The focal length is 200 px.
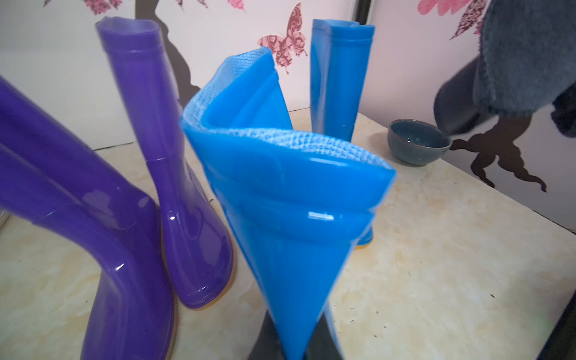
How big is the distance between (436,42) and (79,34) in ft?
2.857

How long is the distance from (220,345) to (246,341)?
2.9cm

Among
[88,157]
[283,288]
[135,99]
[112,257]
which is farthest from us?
[88,157]

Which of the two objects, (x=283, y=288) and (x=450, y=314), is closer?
(x=283, y=288)

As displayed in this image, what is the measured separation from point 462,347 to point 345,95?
321mm

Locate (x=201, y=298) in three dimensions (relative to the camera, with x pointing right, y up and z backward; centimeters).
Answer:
(-10.4, -13.6, -23.6)

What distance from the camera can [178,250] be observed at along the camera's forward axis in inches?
9.89

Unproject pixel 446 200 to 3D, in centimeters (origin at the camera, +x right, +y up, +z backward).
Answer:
(32.7, -5.0, -42.0)

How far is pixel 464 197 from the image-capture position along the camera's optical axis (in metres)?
0.430

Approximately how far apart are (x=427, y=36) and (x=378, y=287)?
642 mm

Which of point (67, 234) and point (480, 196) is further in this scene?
point (480, 196)

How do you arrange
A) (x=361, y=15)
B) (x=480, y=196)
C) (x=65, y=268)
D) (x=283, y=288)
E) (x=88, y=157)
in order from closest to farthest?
(x=283, y=288) < (x=88, y=157) < (x=65, y=268) < (x=480, y=196) < (x=361, y=15)

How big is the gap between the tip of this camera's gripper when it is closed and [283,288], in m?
0.039

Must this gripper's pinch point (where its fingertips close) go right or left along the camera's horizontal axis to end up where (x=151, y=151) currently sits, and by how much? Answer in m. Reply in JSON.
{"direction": "left", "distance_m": 0.150}

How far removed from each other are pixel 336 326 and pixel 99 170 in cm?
33.7

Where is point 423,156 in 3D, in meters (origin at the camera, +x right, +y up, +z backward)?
(0.307, 0.040, -0.463)

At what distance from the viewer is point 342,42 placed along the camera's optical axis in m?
0.246

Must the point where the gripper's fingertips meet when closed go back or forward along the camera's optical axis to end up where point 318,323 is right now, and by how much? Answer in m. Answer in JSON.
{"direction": "back", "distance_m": 0.024}

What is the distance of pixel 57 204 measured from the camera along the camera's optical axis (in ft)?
0.567

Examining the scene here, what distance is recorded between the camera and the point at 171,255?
250 mm

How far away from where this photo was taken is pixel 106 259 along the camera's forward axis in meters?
0.206

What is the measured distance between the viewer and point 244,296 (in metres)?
0.269

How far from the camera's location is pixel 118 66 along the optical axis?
0.561 ft

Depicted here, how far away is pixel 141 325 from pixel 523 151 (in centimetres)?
75.1

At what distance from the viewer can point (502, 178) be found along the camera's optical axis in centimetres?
50.0

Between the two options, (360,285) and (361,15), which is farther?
(361,15)

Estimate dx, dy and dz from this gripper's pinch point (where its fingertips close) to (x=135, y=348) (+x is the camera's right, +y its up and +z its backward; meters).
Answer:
(-0.146, -0.104, -0.096)
